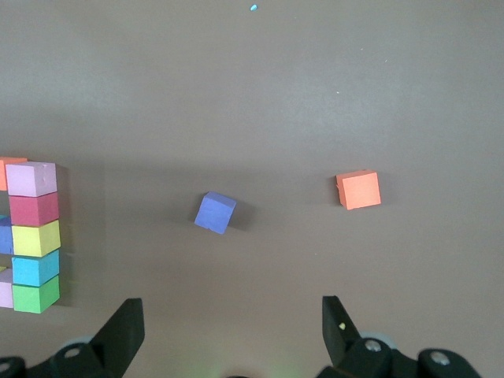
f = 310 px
Width-wise, the loose purple block located at 214,213 comes in at 63 mm.
The distance from the loose orange block located at 360,190 to the loose purple block located at 214,213 is 274 mm.
The distance between the lens and the loose purple block located at 214,213 is 583 mm.
